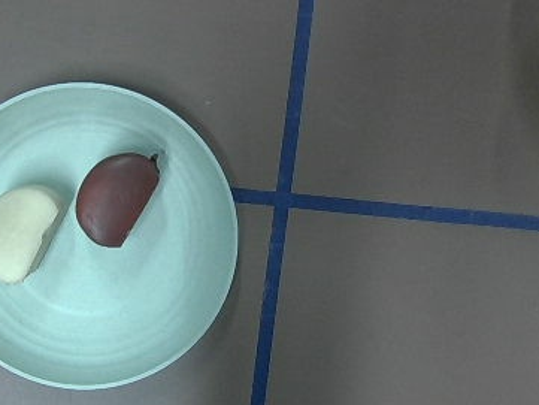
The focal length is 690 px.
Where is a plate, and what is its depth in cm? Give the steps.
Pixel: (99, 317)
Edge pixels: (82, 82), (82, 387)
Apparent size = 387 - 82 = 305 px
True size ≈ 19.9 cm
Depth = focal length · true size / apparent size = 690 · 19.9 / 305 = 45.0 cm
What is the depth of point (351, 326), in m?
0.48
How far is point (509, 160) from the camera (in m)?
0.47
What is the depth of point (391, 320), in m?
0.48
